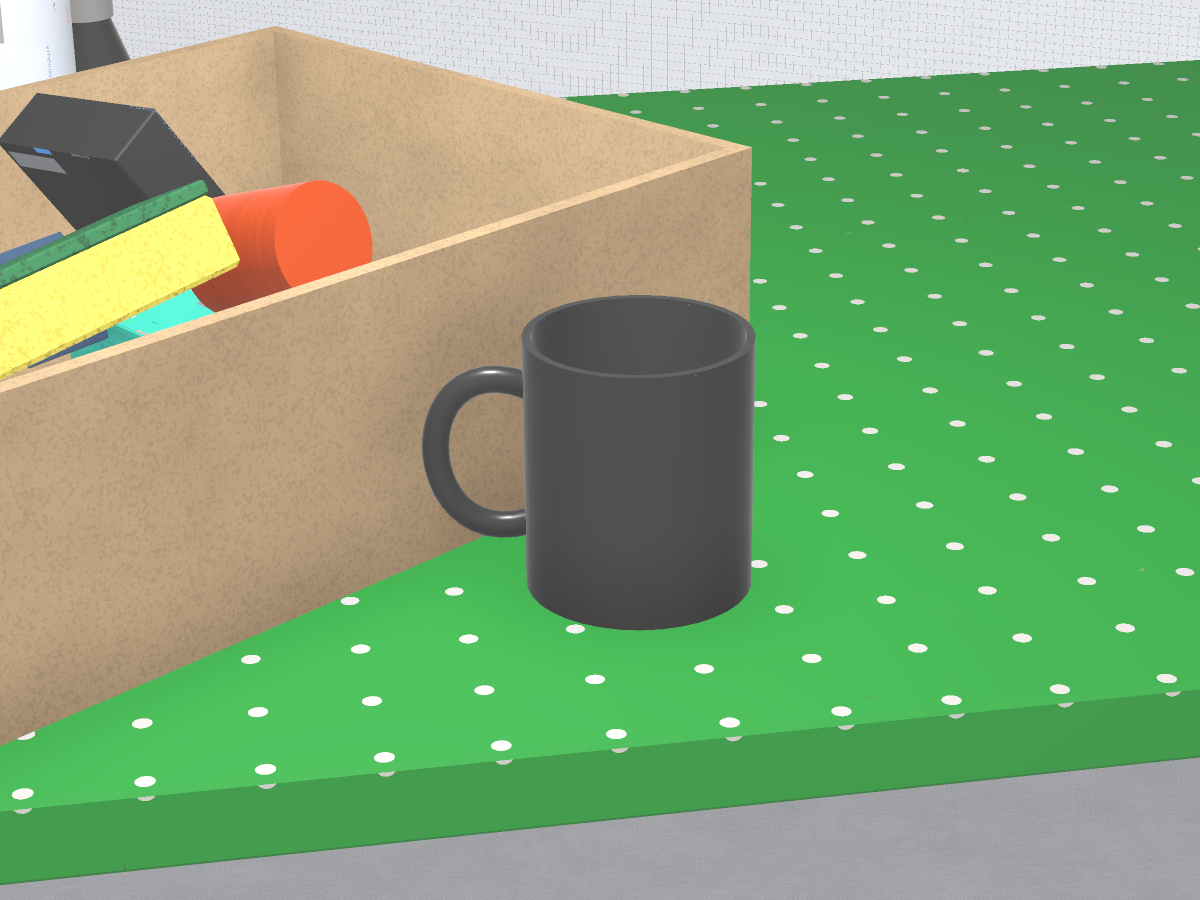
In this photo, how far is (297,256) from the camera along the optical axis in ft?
3.21

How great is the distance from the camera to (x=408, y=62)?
3.806 ft

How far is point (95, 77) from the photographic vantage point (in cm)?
114.8

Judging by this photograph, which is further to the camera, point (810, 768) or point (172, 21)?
point (172, 21)

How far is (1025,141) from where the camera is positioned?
1456 mm

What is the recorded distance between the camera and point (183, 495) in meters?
0.86

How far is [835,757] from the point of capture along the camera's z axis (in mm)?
851

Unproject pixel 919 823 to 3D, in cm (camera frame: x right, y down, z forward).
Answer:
(32.0, 37.5, 256.9)

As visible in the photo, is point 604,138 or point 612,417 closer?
point 612,417

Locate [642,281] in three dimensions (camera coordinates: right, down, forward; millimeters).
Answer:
(17, -66, 1007)

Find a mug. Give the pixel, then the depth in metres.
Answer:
[623,459], 0.881 metres

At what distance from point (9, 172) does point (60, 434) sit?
34.3cm

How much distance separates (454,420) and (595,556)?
88 mm

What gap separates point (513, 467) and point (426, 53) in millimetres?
3761

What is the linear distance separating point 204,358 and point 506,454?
0.522ft

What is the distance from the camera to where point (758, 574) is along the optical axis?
0.95m

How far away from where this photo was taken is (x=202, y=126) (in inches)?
47.24

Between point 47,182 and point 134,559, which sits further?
point 47,182
